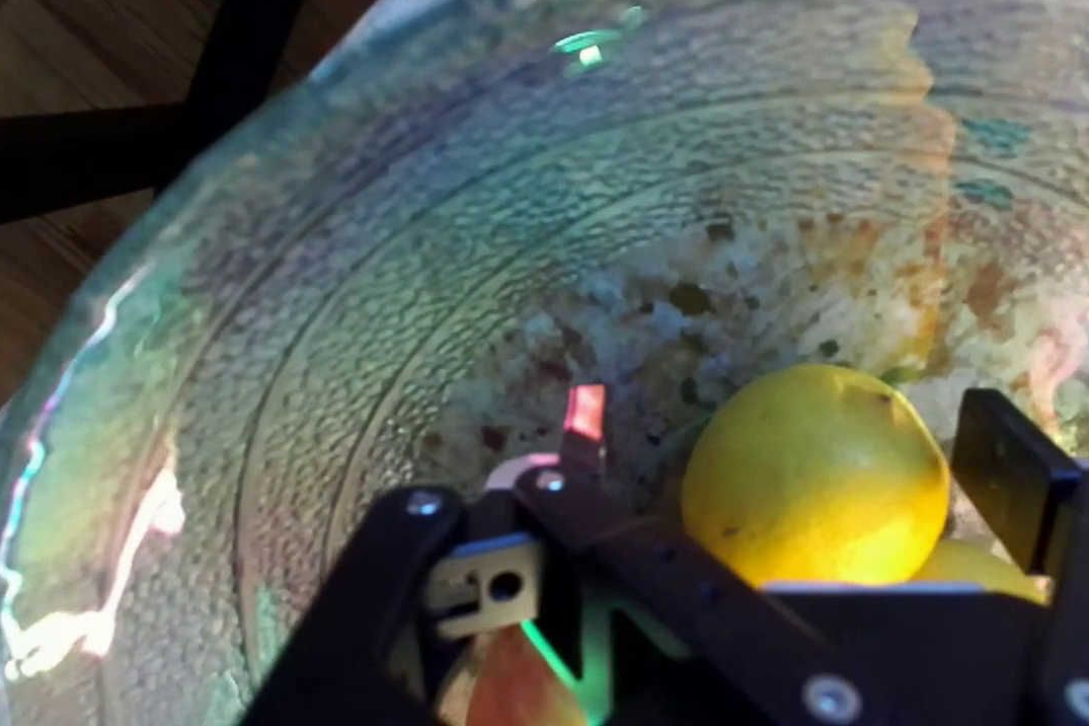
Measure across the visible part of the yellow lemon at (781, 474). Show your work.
Actual size ≈ 5.9 cm
Edges: (683, 477), (949, 471)
Size in the image = sqrt((949 - 683)^2 + (477 - 471)^2) = 266 px
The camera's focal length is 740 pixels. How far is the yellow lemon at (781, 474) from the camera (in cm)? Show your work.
Depth = focal length * actual size / size in the image = 740 * 5.9 / 266 = 16.4 cm
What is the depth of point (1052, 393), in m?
0.202
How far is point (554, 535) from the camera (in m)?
0.105
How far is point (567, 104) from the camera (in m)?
0.113
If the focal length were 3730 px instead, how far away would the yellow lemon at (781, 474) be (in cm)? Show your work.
Depth = focal length * actual size / size in the image = 3730 * 5.9 / 266 = 82.7 cm
